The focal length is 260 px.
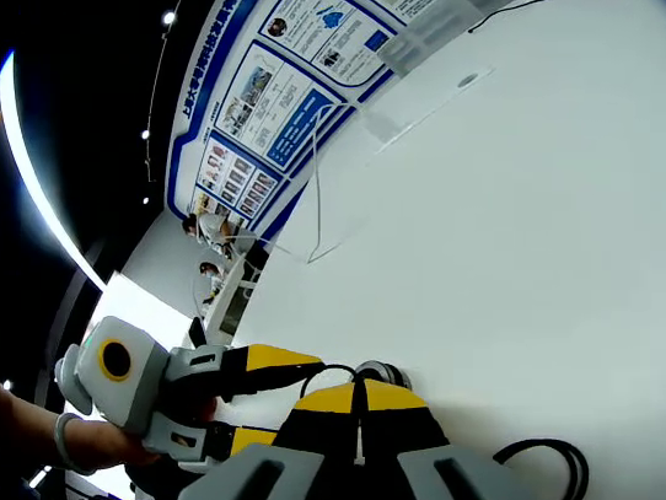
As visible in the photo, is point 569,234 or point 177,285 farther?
point 177,285

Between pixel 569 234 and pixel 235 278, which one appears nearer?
pixel 569 234

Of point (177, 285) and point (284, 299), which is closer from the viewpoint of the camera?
point (284, 299)

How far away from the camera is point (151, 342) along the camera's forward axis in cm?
14.7

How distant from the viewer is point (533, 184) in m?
0.126

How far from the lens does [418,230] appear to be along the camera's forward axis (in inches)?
8.39

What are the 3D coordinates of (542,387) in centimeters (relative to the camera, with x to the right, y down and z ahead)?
(8.4, 5.6, 6.9)

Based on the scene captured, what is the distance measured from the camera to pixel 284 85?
194.0cm

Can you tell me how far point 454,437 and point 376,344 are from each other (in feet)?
0.310

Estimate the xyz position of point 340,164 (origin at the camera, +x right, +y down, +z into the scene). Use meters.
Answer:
(0.018, -0.228, 0.664)

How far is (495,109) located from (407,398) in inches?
10.81

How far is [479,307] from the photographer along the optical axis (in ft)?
0.400

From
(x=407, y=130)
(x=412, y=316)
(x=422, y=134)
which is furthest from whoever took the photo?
(x=407, y=130)

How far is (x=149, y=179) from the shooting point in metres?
3.259

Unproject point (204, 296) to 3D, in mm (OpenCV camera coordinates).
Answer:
(-2221, 772, 4040)

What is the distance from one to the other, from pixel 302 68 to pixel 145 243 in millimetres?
3875

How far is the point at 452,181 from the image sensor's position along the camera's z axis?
20.8 centimetres

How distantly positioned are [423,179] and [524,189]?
0.131 metres

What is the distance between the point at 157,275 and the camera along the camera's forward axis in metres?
3.744

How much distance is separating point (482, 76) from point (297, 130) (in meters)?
2.303

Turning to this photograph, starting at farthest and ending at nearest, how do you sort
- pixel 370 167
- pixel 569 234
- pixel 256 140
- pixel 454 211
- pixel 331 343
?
pixel 256 140 > pixel 370 167 > pixel 331 343 > pixel 454 211 > pixel 569 234

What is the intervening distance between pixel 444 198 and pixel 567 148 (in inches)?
4.53

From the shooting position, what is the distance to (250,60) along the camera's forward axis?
5.830ft
